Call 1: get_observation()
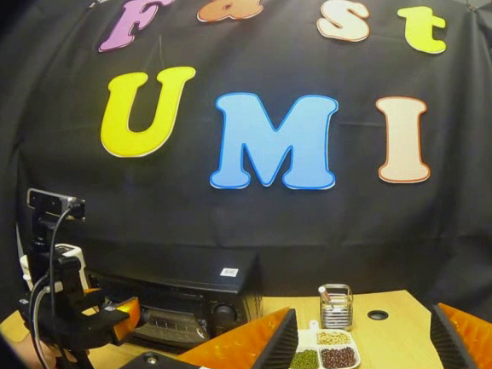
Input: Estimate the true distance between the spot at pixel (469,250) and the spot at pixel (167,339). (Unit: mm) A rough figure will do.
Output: Roughly 906 mm
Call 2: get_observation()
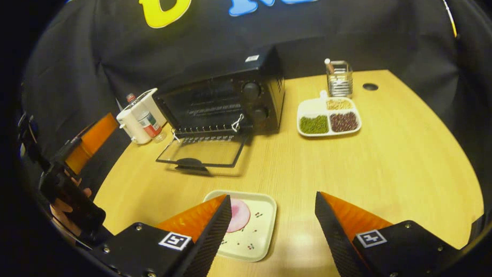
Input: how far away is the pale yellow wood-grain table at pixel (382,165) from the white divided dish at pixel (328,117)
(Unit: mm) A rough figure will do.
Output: Roughly 204 mm
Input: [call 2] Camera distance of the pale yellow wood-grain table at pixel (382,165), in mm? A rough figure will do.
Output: Roughly 252 mm
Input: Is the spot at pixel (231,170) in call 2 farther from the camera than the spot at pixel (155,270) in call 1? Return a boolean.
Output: False
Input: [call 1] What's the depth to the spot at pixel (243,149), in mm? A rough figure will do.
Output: Roughly 785 mm
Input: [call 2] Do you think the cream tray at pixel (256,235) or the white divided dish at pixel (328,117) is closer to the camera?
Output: The cream tray
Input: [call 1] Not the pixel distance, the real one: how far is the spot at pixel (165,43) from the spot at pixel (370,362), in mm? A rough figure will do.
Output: Roughly 1196 mm
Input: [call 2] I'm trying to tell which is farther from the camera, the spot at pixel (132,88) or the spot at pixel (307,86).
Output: The spot at pixel (132,88)
